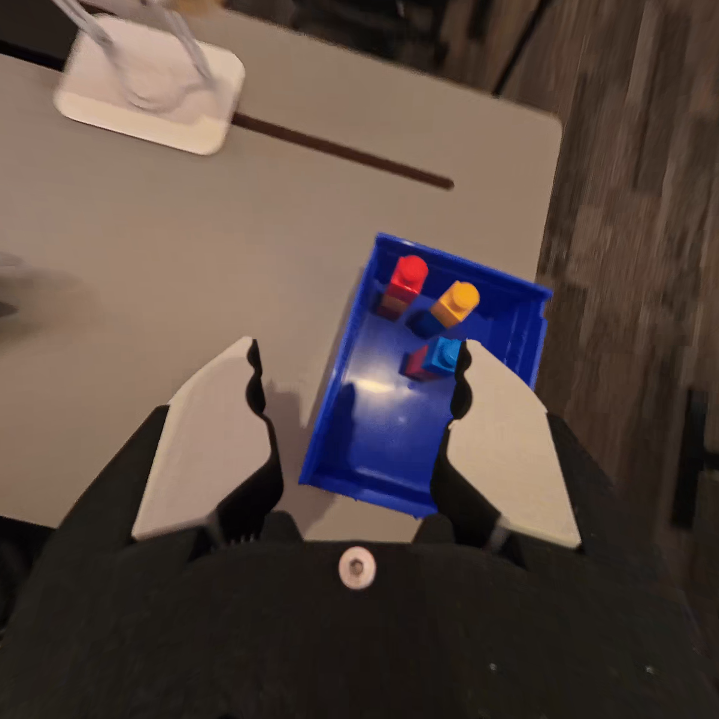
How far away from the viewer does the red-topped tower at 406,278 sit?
301 mm
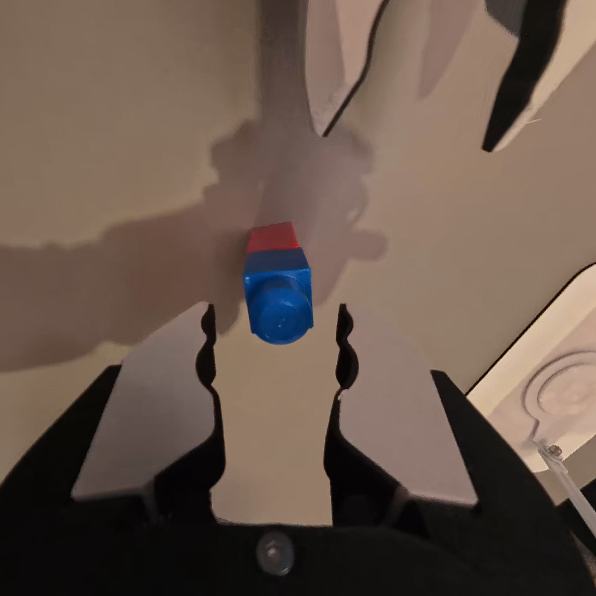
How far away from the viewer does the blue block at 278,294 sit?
134 mm
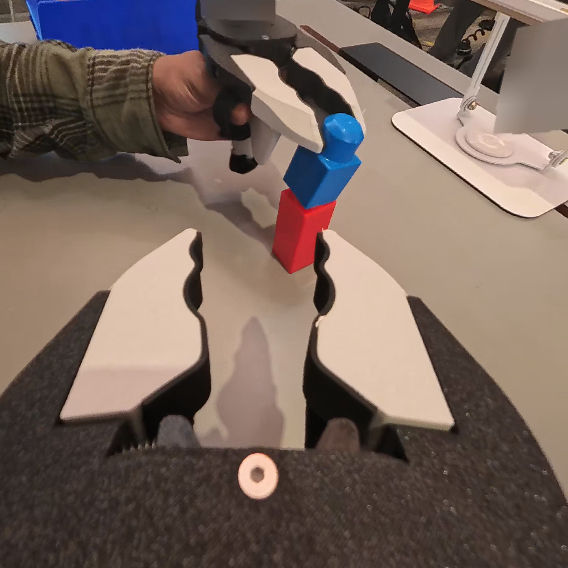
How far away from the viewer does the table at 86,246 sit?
276 mm
